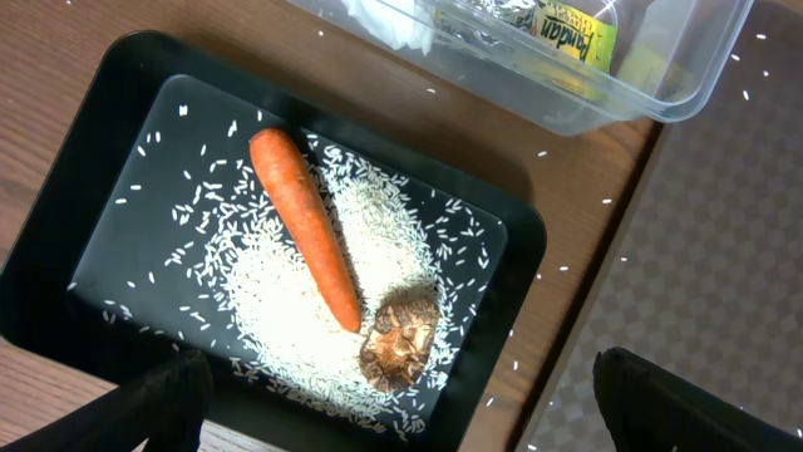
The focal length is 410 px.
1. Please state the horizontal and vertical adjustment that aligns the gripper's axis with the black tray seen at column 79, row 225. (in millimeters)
197 mm left and 35 mm down
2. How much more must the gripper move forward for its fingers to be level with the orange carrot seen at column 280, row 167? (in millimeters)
~158 mm
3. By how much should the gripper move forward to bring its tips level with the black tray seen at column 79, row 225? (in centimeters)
~15.0 cm
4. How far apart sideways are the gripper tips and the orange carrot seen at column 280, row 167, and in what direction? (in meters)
0.072 m left
